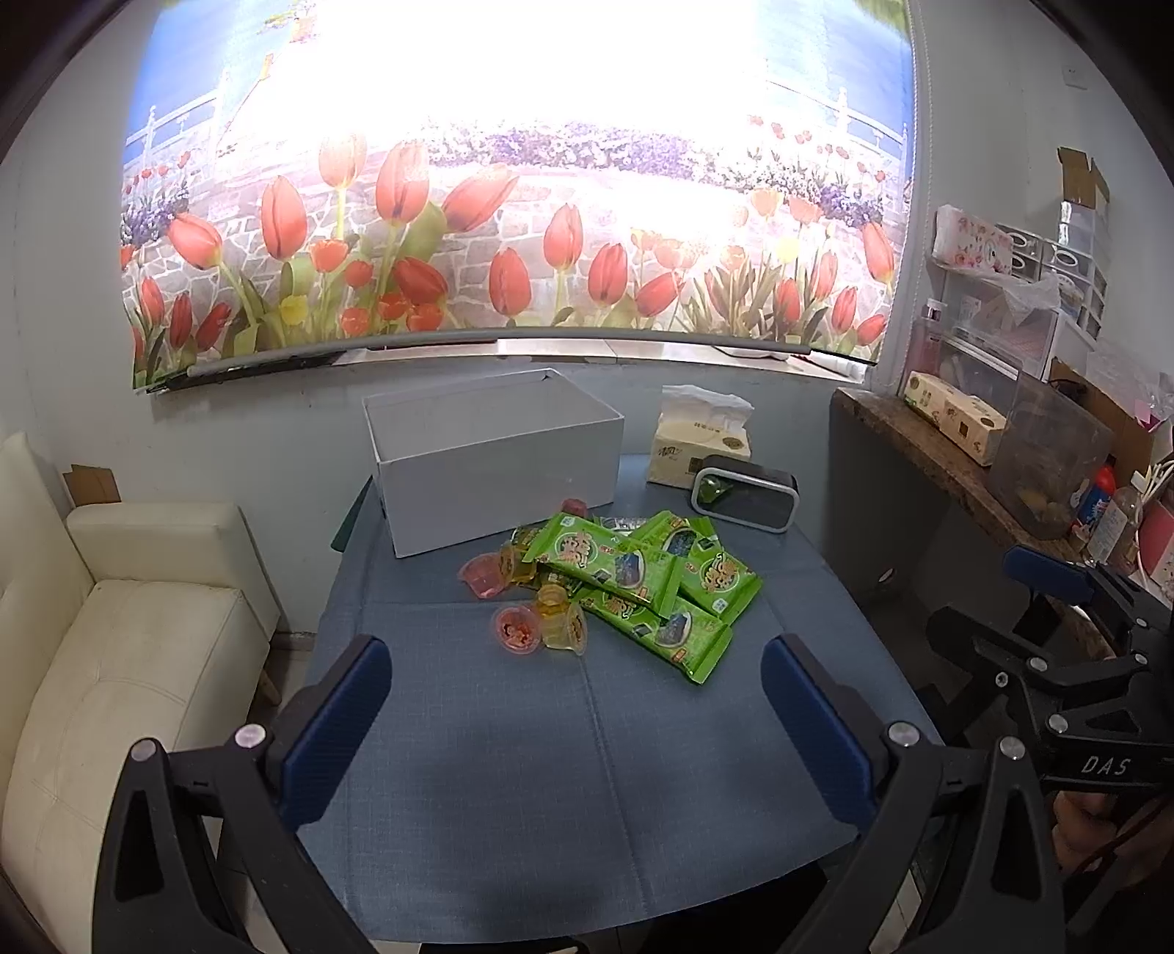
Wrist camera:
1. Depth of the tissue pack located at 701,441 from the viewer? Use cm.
About 59.0 cm
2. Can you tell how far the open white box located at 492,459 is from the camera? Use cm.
About 46.4 cm
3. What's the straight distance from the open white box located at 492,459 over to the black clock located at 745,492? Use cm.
About 31.3 cm
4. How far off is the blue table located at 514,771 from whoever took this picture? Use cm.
About 29.1 cm
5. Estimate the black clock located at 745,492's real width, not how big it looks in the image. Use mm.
About 82 mm
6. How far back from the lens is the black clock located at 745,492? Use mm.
About 546 mm
